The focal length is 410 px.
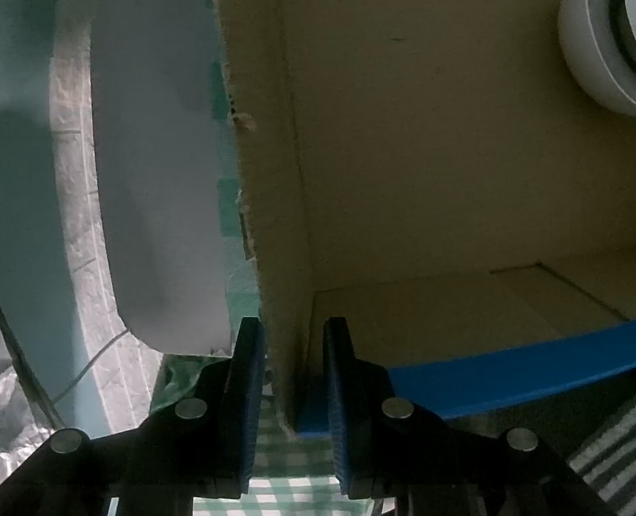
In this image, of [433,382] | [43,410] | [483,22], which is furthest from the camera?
[43,410]

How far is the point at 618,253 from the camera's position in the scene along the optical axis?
7.72 inches

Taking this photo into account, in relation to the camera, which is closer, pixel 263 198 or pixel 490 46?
pixel 263 198

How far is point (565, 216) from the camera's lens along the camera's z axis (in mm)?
194

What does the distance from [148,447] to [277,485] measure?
2.324 feet

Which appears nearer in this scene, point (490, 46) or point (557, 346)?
point (557, 346)

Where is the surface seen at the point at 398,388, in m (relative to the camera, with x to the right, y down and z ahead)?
(0.023, 0.037, 0.111)

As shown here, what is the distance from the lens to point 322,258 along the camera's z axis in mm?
199

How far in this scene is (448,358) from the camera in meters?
0.13

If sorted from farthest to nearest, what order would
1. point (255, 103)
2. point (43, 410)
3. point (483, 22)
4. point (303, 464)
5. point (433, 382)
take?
point (303, 464), point (43, 410), point (483, 22), point (433, 382), point (255, 103)

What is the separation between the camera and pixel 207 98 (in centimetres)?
18.6

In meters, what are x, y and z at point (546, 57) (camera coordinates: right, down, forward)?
(0.123, -0.101, 0.174)

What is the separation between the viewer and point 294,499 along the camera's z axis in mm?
674

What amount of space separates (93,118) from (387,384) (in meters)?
0.20

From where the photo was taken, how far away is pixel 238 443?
0.07 meters

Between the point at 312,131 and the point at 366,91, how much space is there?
3.2 cm

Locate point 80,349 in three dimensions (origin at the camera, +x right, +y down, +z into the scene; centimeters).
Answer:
(-35.7, 14.7, 54.3)

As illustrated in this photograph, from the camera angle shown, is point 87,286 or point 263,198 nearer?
point 263,198

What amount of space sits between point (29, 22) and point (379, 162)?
49.6 cm

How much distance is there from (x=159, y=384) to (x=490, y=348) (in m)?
0.77

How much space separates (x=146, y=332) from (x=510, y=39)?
0.837ft

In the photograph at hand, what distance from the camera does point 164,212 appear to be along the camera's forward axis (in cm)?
20.1

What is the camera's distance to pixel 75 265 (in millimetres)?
527
